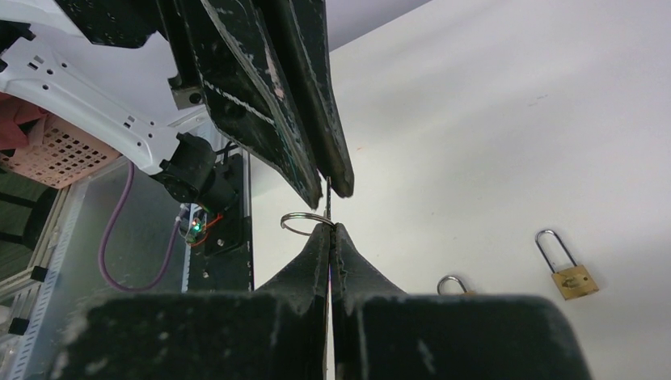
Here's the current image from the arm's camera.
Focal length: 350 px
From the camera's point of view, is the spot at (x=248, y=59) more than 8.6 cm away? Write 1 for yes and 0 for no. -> 1
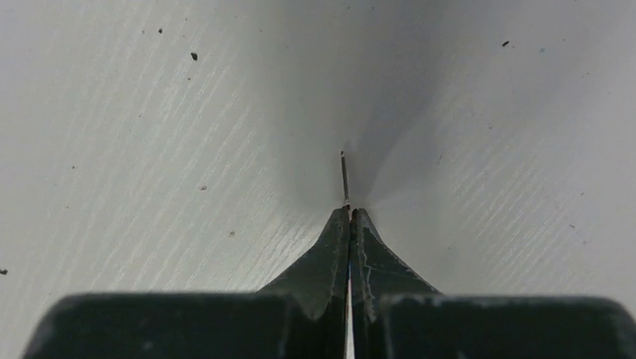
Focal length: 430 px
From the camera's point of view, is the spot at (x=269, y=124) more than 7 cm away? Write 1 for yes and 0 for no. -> 1
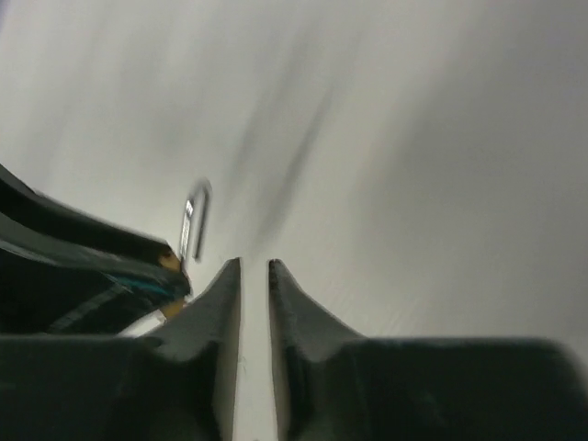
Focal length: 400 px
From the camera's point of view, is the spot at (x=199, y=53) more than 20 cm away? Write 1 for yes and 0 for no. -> 1
